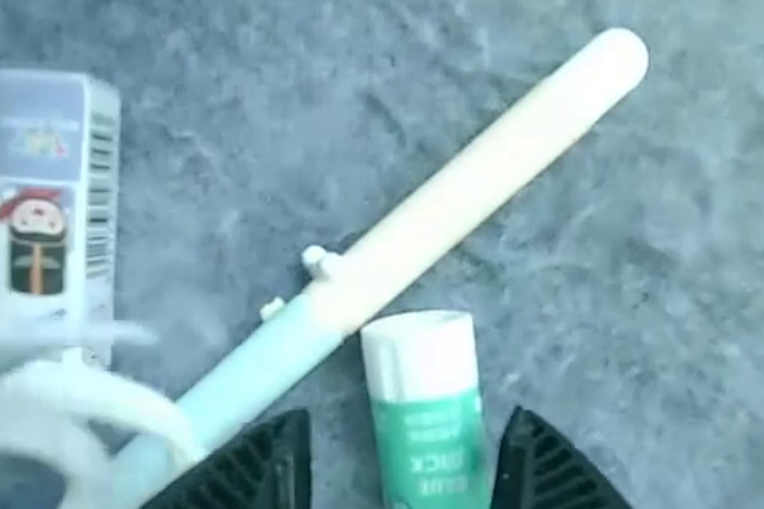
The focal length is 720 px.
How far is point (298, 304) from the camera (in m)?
0.128
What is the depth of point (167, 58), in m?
0.131
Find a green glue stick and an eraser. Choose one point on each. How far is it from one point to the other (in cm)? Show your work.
Green glue stick: pixel (433, 463), depth ≈ 12.1 cm
Eraser: pixel (52, 207), depth ≈ 11.9 cm
Offset across the image ≈ 7.6 cm
Depth offset = 12.1 - 11.9 = 0.2 cm
Distance = √(offset across the image² + depth offset²) = √(7.6² + 0.2²) = 7.6 cm
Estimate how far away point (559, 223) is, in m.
0.134
